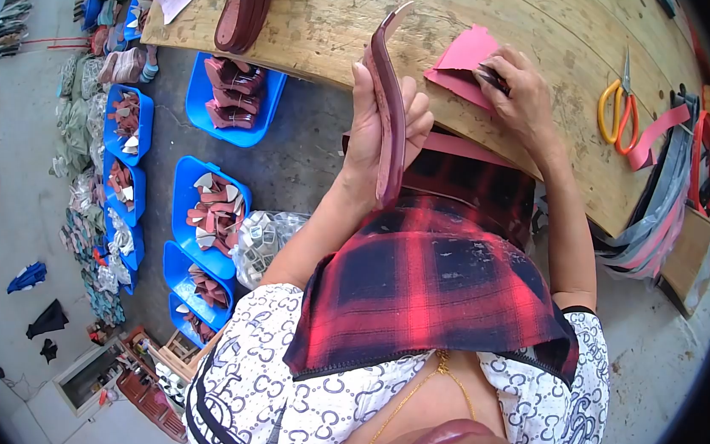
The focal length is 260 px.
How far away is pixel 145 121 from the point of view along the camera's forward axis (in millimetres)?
1086

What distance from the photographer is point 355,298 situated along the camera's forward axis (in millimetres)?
185

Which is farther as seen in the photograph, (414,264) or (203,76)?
(203,76)

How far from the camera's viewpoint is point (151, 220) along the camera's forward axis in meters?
1.513

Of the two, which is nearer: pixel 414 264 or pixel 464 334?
pixel 464 334

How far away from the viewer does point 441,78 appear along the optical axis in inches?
10.60

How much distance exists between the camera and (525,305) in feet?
0.477

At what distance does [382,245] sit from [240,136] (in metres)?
0.960

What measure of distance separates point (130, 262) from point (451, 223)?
2.441 metres

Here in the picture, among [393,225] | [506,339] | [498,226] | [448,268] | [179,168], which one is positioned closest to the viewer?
[506,339]

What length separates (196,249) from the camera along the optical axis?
1.319 m

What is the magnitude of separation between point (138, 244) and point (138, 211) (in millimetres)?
373

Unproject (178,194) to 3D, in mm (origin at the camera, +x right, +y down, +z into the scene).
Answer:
(-948, -134, 1173)

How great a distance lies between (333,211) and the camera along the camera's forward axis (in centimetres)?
29.9

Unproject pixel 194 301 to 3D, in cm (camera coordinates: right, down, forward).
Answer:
(-115.0, 60.6, 157.6)

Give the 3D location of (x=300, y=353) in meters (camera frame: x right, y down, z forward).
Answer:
(-0.035, 0.089, 0.157)

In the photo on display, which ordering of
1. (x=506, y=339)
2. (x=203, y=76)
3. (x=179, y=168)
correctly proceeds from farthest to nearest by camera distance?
(x=179, y=168)
(x=203, y=76)
(x=506, y=339)

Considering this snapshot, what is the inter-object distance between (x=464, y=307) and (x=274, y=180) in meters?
1.118

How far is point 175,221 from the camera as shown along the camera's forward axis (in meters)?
1.246

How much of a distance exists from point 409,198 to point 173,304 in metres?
2.081

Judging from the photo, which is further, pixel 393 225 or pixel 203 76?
pixel 203 76

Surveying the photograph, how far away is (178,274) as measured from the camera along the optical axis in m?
1.506

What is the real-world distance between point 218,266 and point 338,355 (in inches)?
54.19
